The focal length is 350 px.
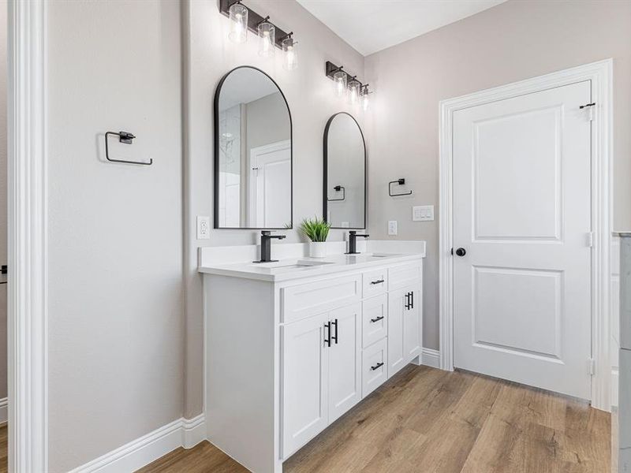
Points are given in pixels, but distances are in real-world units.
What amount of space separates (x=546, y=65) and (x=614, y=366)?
6.35 feet

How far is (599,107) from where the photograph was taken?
7.20 feet

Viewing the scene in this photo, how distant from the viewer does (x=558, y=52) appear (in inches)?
92.2

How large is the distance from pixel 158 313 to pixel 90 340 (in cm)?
30

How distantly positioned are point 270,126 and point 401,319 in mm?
1592

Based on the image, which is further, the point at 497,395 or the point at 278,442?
the point at 497,395

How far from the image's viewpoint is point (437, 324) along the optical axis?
2816mm

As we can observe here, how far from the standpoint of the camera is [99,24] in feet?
4.91

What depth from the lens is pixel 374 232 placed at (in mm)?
3117

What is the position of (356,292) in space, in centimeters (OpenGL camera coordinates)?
(23, -32, -198)

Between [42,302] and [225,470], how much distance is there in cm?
108

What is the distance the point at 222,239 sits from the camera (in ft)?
6.31

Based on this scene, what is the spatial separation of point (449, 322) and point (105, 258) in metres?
2.42

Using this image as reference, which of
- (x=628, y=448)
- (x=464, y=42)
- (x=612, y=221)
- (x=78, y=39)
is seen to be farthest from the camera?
(x=464, y=42)

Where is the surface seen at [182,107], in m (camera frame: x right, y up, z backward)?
(-0.70, 0.67, -1.79)

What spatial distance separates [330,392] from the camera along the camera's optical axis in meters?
1.78

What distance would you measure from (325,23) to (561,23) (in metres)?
1.60

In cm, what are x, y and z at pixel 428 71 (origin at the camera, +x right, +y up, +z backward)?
(92, 134, -286)

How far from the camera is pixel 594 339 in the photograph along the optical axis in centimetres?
224

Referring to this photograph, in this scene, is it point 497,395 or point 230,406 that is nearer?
point 230,406

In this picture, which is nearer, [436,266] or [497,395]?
[497,395]

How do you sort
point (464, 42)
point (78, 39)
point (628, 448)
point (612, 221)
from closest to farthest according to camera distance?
point (628, 448)
point (78, 39)
point (612, 221)
point (464, 42)

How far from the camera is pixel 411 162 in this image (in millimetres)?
2933
